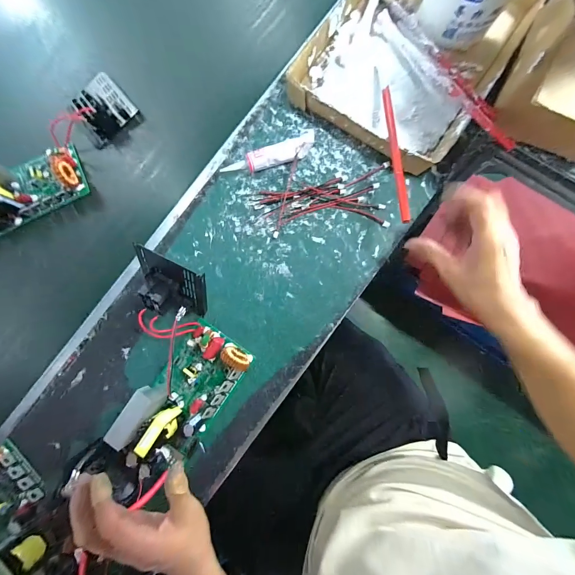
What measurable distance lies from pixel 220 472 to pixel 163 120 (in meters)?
1.553

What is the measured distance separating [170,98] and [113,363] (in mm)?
1424

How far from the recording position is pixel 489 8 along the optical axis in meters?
0.353

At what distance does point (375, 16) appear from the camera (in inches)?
16.23

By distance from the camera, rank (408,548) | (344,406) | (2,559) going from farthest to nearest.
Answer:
(344,406) → (2,559) → (408,548)

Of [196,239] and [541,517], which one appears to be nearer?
[196,239]

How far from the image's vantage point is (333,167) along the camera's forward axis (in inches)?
15.88

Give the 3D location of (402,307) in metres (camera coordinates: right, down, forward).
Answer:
(0.453, 0.080, 1.118)

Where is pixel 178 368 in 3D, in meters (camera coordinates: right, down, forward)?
(-0.147, 0.110, 0.384)

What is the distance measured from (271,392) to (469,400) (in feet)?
3.151

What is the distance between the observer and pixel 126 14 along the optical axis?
3.613 feet

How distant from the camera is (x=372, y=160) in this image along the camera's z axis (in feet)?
1.308

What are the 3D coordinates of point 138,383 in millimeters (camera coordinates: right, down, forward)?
(-205, 133, 392)

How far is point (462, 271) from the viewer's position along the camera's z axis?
300mm

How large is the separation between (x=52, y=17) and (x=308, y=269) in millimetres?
1356

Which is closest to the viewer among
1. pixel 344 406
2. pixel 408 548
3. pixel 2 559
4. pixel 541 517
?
pixel 408 548

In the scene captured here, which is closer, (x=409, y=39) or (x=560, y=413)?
(x=560, y=413)

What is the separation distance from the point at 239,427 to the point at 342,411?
23.0 cm

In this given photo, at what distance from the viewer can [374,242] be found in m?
0.386

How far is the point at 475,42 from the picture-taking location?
40.8 cm

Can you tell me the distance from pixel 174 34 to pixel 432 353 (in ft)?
5.553

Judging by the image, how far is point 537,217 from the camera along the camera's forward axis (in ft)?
2.491

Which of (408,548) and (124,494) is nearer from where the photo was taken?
(408,548)
